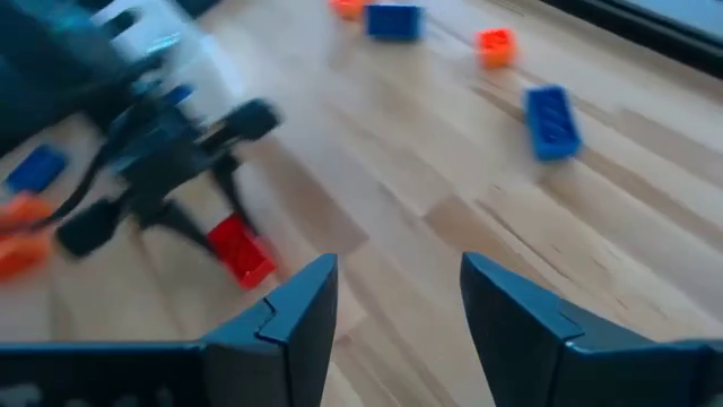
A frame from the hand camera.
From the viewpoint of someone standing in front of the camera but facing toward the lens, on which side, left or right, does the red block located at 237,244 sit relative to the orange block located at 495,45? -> Right
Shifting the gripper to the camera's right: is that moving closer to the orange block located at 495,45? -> Yes
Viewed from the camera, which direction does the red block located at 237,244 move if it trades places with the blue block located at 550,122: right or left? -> Right
